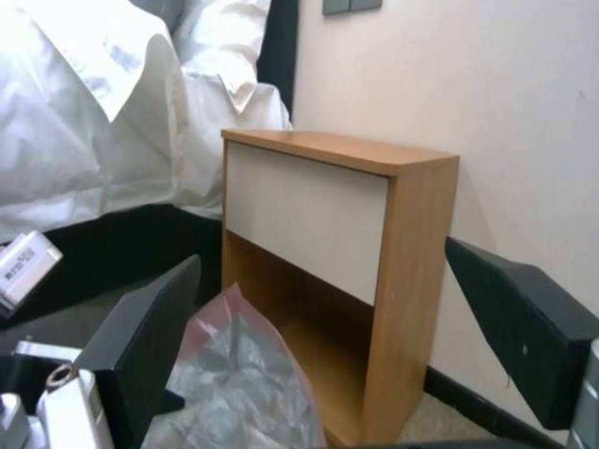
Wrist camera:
Query: Tell me how far into the scene pixel 492,269 sits, measured from the camera.
Result: 95 mm
Query: Estimate, in the real 3D scene, the distance from pixel 384,90 to pixel 420,205.
Result: 329 mm
Query: Estimate how far pixel 120,55 lies from pixel 65,118 in the physical scene.
Result: 125 mm
Query: Is pixel 445,327 less than 330 mm away from where the picture was taken? Yes or no?
Result: No
Query: What's the 3D distance pixel 492,269 to pixel 445,327?
Result: 703 mm
Query: Estimate the camera's range to pixel 420,205.
Result: 500 mm
Query: Give me the depth of pixel 120,55.
Result: 418 mm
Query: For this image, determine the depth of pixel 65,118.
Result: 456 mm
